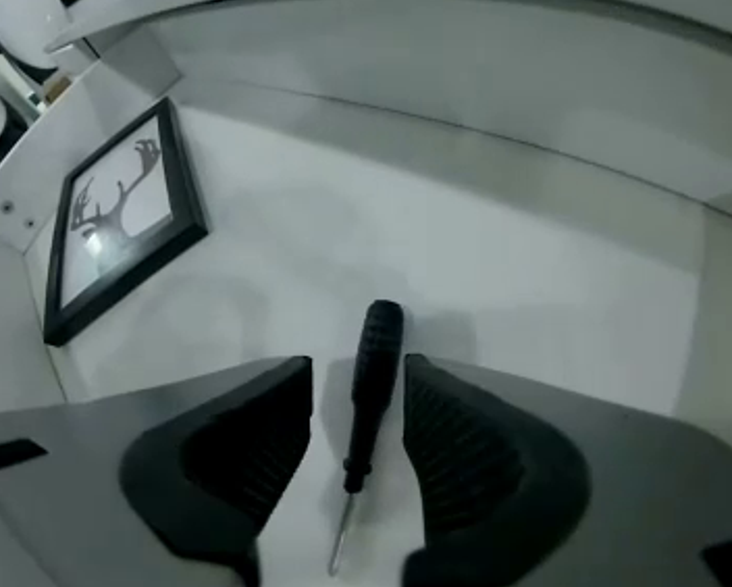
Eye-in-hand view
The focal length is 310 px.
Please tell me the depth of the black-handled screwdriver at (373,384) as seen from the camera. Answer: Approximately 0.134m.
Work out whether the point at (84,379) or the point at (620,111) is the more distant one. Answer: The point at (84,379).
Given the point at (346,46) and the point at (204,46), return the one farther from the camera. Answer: The point at (204,46).
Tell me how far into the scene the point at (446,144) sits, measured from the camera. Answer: Approximately 0.164m.
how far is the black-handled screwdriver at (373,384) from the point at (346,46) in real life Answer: Approximately 0.177m.
